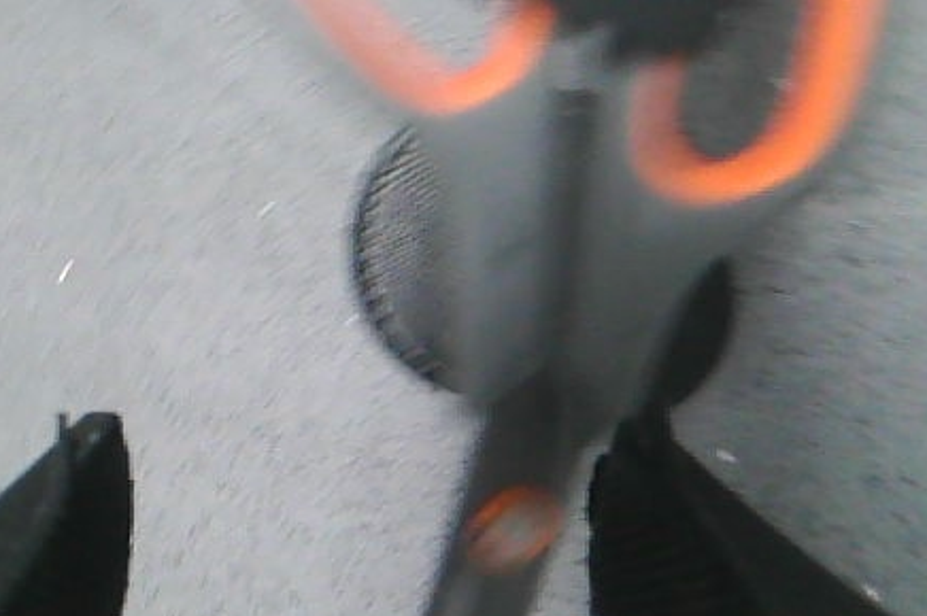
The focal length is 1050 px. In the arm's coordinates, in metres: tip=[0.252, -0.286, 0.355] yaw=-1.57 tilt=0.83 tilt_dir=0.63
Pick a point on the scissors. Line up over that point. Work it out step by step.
Scissors: at (590, 215)
Where the gripper would land: (496, 497)
Gap right in the picture ≈ 0.021 m
Gap up in the picture ≈ 0.033 m
Picture right, in the arm's axes = (cos(yaw), sin(yaw)) = (cos(-1.57), sin(-1.57)) = (0.001, -1.000)
Picture up, in the arm's axes = (-sin(yaw), cos(yaw)) = (1.000, 0.001)
Move = gap right * picture right + gap up * picture up = 0.021 * (0.001, -1.000) + 0.033 * (1.000, 0.001) = (0.033, -0.021) m
New position = tip + move = (0.252, -0.286) + (0.033, -0.021) = (0.285, -0.307) m
Length of the move = sqrt(0.033^2 + (-0.021)^2) = 0.039 m
Already lined up (within 0.02 m)? 0.039 >= 0.02, so no
